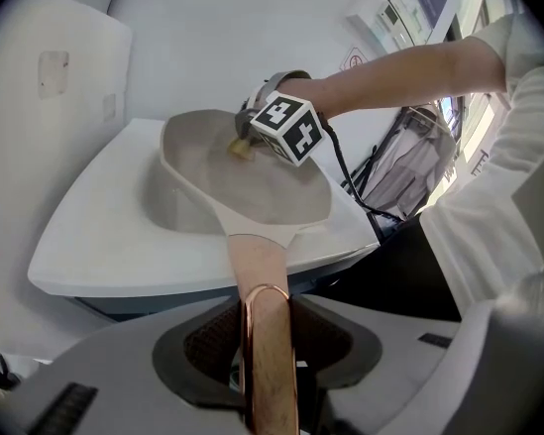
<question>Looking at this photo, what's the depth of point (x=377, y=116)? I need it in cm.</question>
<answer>That's 53.0 centimeters.</answer>
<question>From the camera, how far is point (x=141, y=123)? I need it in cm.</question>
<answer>I'd estimate 24.9 centimeters.</answer>
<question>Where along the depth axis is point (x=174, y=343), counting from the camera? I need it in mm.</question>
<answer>The camera is 34 millimeters from point (x=174, y=343).</answer>
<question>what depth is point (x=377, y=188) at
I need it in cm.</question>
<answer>Around 82.5 centimeters.</answer>
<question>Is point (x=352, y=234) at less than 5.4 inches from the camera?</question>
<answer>no</answer>
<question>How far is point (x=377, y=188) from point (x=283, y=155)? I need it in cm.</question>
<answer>Looks like 88.9 centimeters.</answer>
